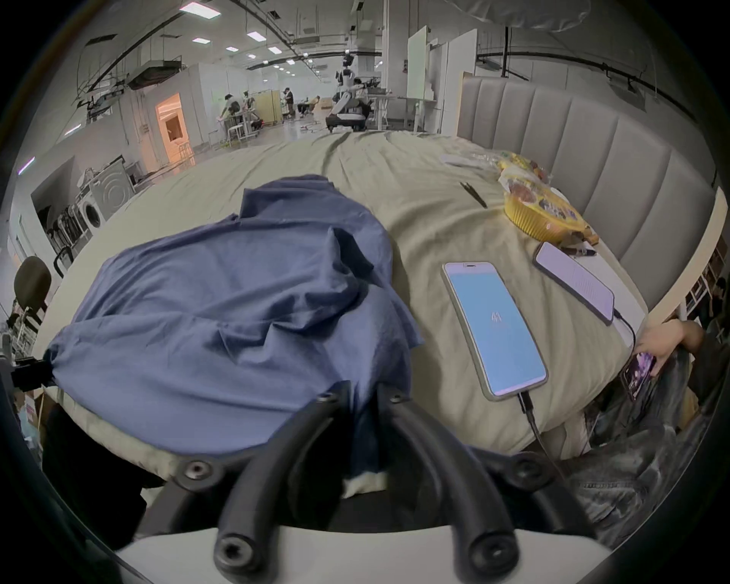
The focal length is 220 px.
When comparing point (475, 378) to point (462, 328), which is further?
point (462, 328)

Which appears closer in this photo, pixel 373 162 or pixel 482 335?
pixel 482 335

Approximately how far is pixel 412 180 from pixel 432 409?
0.408m

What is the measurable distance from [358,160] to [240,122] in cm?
633.2

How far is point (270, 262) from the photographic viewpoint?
0.699 ft

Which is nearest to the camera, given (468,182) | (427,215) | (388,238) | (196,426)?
(196,426)

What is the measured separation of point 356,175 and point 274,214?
22.7cm

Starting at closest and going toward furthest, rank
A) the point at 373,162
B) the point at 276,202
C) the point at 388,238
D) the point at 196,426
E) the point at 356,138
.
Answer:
the point at 196,426
the point at 388,238
the point at 276,202
the point at 373,162
the point at 356,138

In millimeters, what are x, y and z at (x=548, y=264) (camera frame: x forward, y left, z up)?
(239, -268, 41)

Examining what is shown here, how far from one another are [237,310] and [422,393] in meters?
0.170

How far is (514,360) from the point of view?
0.154 m

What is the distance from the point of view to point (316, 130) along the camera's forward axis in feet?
11.987

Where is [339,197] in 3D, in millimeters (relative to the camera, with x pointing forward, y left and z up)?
(281, 36, 132)

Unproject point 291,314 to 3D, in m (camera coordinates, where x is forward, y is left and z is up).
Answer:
(0.163, 0.058, -0.017)

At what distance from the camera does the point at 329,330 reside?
0.158 metres

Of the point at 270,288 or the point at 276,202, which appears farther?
the point at 276,202

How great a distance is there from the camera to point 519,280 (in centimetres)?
22.4

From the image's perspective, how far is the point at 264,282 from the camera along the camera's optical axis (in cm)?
19.1

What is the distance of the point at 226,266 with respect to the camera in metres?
0.211

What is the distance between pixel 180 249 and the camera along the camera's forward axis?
23.5 centimetres

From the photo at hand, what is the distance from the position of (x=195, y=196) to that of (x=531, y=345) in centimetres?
71.2

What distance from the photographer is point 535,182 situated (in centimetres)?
33.0

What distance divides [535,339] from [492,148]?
0.854 m
